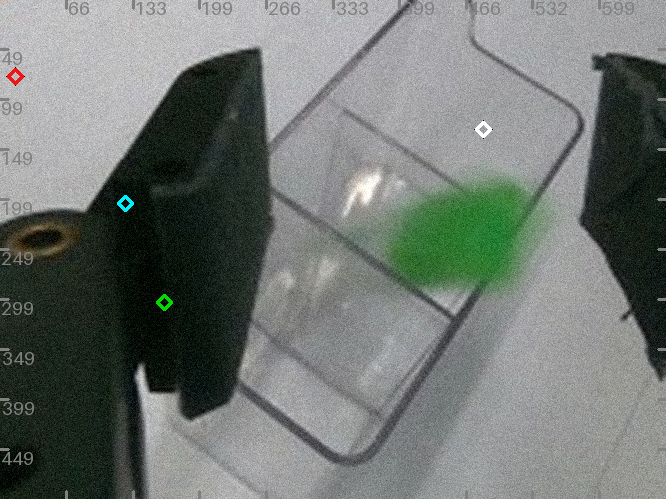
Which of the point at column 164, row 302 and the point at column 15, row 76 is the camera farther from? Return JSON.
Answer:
{"estimate": "point at column 15, row 76"}
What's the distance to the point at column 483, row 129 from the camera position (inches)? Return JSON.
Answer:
{"estimate_in": 9.6}
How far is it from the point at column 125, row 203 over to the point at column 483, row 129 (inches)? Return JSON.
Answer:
{"estimate_in": 7.0}
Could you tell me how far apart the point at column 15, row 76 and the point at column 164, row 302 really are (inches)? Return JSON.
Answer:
{"estimate_in": 9.9}
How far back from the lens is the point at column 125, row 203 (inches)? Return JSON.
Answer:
{"estimate_in": 3.3}
